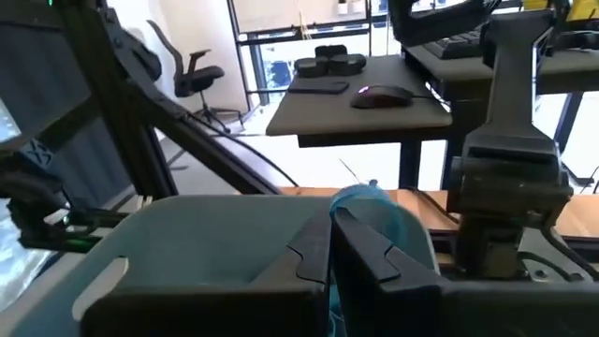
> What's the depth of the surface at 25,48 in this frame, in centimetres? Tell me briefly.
Roughly 148 centimeters.
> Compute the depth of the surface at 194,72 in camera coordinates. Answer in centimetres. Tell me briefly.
Around 283 centimeters.
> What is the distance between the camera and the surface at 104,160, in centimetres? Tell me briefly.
Close to 190 centimeters.
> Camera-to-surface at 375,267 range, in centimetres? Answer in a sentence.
The surface at 375,267 sits about 6 centimeters away.
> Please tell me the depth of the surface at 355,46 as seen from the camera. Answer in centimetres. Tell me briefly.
Close to 280 centimeters.
